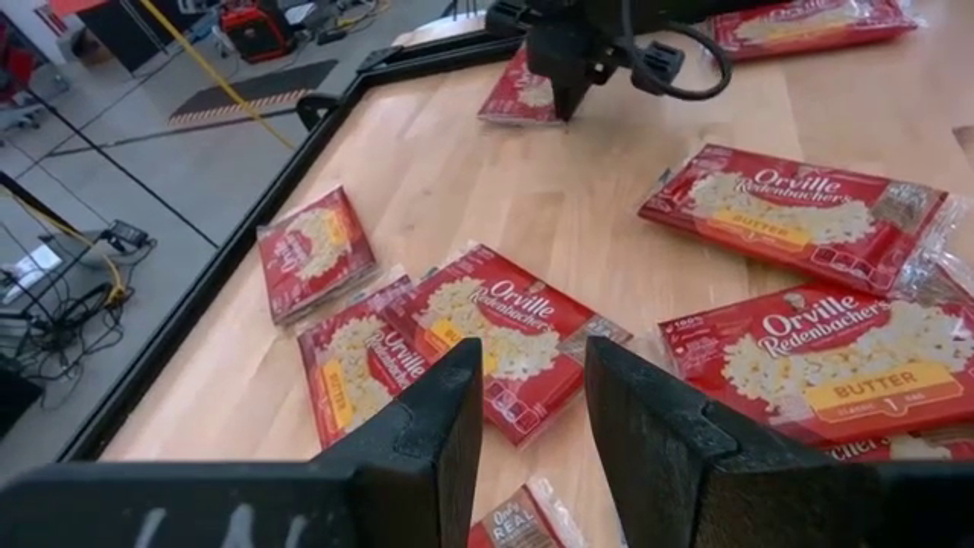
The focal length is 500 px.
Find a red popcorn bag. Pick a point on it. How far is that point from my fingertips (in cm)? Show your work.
Where the fingertips would meet: at (536, 364), depth: about 11.0 cm
Red popcorn bag: at (312, 245), depth: about 47.8 cm
Ahead = object depth - fingertip depth = 47.8 - 11.0 = 36.8 cm
Right of the fingertips: about -18.3 cm
Down from the fingertips: about -5.1 cm
Total distance = sqrt(ahead^2 + right^2 + down^2) = sqrt(36.8^2 + (-18.3)^2 + (-5.1)^2) = 41.4 cm
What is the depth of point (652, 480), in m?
0.073
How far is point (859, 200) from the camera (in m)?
0.317
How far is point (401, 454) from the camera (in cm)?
5.9
